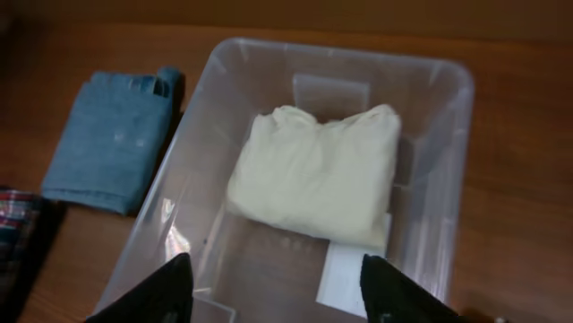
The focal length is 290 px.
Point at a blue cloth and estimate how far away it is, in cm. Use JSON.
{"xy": [98, 176], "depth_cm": 41.8}
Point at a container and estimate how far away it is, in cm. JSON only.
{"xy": [257, 261], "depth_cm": 37.8}
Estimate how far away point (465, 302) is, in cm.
31.8
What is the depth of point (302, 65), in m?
0.335
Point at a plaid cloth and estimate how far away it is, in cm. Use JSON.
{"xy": [21, 203], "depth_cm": 42.0}
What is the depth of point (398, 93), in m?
0.319
